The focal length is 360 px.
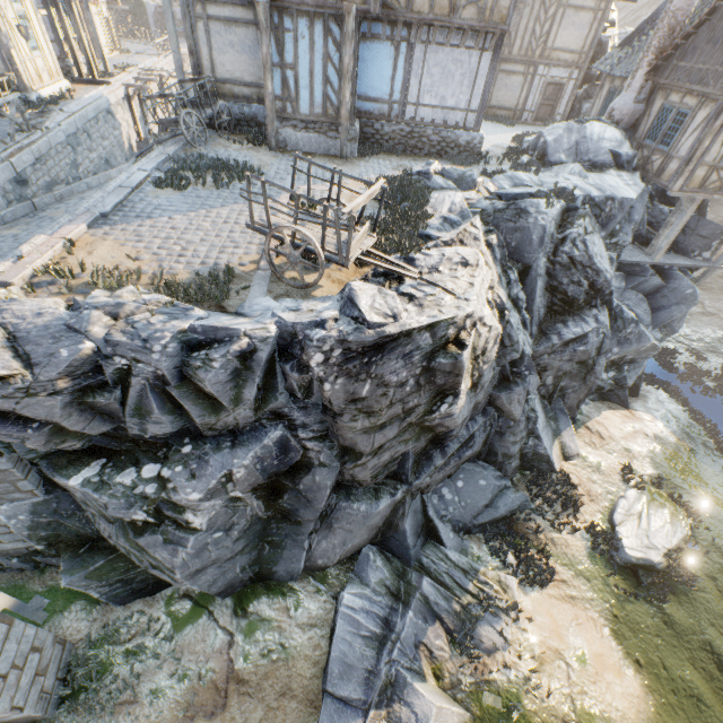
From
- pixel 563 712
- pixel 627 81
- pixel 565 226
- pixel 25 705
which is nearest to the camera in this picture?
pixel 25 705

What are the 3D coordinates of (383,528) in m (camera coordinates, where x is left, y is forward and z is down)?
(-0.58, 9.53, 4.39)

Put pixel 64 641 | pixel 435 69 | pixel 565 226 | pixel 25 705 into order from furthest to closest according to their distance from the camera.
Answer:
1. pixel 435 69
2. pixel 565 226
3. pixel 64 641
4. pixel 25 705

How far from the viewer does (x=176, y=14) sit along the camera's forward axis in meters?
40.3

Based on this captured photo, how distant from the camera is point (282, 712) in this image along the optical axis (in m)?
7.48

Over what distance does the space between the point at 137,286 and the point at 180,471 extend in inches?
126

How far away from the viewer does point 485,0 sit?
1150cm

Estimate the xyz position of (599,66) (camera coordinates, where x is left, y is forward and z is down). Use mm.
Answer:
(-12375, 18812, -15373)

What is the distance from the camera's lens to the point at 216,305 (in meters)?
6.27

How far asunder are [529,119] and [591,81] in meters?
5.59

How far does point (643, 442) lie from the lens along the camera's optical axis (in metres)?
15.7

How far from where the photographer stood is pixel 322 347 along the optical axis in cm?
571

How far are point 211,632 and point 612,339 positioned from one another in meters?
16.6

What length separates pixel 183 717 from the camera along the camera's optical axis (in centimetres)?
704

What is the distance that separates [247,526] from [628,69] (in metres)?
24.8

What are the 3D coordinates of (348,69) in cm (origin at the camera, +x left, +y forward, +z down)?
(42, 1165, -941)

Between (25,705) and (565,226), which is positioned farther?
(565,226)

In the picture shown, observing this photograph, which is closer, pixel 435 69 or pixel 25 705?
pixel 25 705

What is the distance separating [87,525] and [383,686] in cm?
724

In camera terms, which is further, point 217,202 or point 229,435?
point 217,202

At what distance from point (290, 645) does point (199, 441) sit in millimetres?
5386

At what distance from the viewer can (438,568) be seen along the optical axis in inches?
385

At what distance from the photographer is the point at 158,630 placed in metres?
7.84
